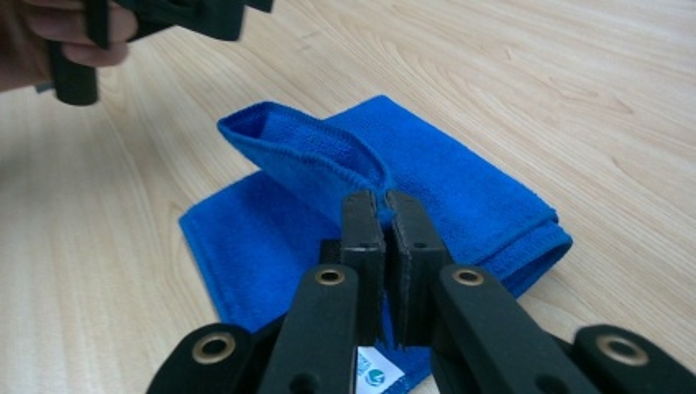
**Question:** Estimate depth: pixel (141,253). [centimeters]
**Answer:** 21.3 cm

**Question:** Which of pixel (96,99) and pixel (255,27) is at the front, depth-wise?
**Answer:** pixel (96,99)

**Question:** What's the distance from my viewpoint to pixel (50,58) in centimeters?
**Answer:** 20.7 cm

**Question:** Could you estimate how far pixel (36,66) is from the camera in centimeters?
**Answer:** 21.8 cm

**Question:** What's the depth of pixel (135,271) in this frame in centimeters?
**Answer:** 20.5 cm

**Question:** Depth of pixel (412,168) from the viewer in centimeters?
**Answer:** 19.4 cm

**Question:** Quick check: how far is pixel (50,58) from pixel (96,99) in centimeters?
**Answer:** 3.1 cm

